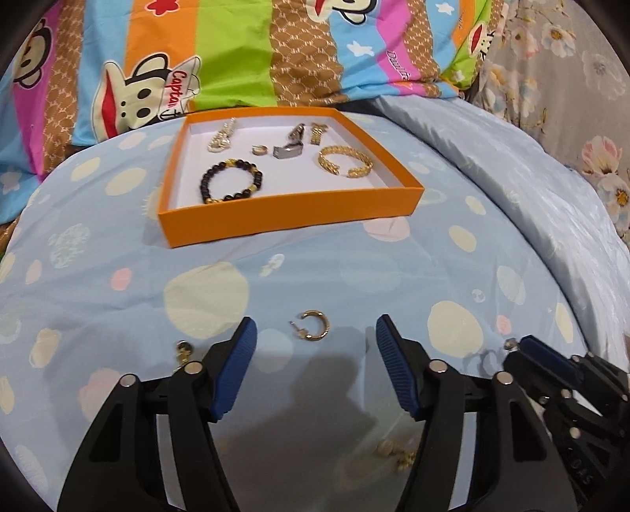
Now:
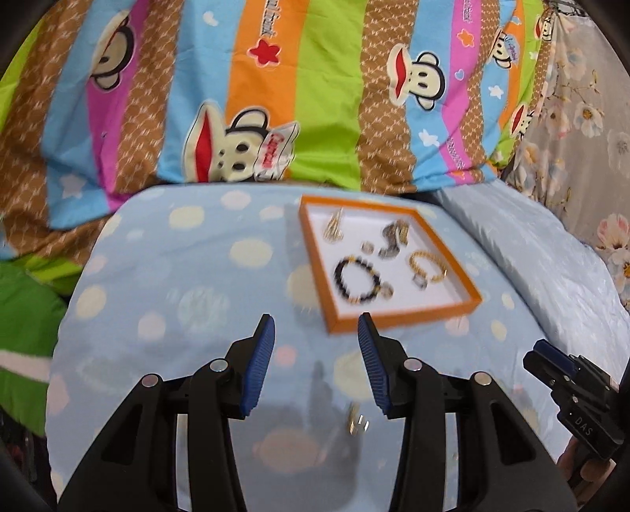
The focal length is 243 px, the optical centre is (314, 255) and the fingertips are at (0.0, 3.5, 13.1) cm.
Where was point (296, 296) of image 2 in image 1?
[151, 210]
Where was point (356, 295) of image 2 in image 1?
[219, 196]
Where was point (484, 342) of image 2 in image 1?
[438, 254]
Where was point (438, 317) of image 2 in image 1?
[349, 215]
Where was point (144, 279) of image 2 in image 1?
[38, 233]
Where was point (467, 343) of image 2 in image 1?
[406, 253]
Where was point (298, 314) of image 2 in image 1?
[148, 228]
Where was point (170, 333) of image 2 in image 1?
[43, 275]
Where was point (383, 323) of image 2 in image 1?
[245, 224]
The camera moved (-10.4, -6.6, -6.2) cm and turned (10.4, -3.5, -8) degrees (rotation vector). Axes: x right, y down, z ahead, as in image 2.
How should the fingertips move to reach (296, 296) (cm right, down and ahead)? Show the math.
In image 1: (151, 210)
Lens distortion: too large to triangulate
Depth by eye ≈ 24.4 cm
Right of the camera = (x − centre x) × depth ÷ focal length = (296 − 314) × 24.4 ÷ 243 = -1.8 cm
Down from the camera = (y − centre y) × depth ÷ focal length = (296 − 255) × 24.4 ÷ 243 = 4.1 cm
From the fingertips = (right, down, depth) − fingertips = (-1.8, 4.1, 24.4) − (0.0, 3.5, 13.1) = (-1.8, 0.6, 11.3) cm
Between the fingers? no
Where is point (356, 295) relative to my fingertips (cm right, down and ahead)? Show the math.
In image 1: (219, 196)
Lens distortion: small
Without the rotation = (219, 196) rotated by (-10.4, 3.5, 8) degrees = (244, 231)
Disparity in x = 244 − 356 = -112 px
Pixels from centre = 244 − 314 = -70 px
Depth = (focal length × move right − pixels from centre × move ahead) ÷ disparity = (243 × (-10.4) − (-70) × (-6.2)) ÷ (-112) = (-2527.2 − 434) ÷ (-112) = -2961.2 ÷ (-112) = 26.4 cm
Right of the camera = (x − centre x) × depth ÷ focal length = (356 − 314) × 26.4 ÷ 243 = 4.6 cm
Down from the camera = (y − centre y) × depth ÷ focal length = (295 − 255) × 26.4 ÷ 243 = 4.3 cm
From the fingertips = (right, down, depth) − fingertips = (4.6, 4.3, 26.4) − (0.0, 3.5, 13.1) = (4.6, 0.8, 13.3) cm
Between the fingers? no
